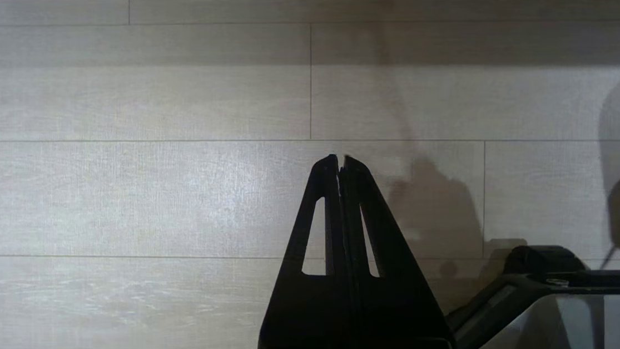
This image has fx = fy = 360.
depth at the floor seen at 118,117 (metres) = 0.609
the spot at 298,84 range from camera (metres) = 0.602
the spot at 0,97 depth (from camera) (metres) = 0.614
the spot at 229,89 distance from lens (metres) = 0.605
estimated 3D distance, the spot at 0,97 to the floor seen at 118,117 (metres) = 0.208
distance camera to the spot at 92,187 (metres) = 0.609
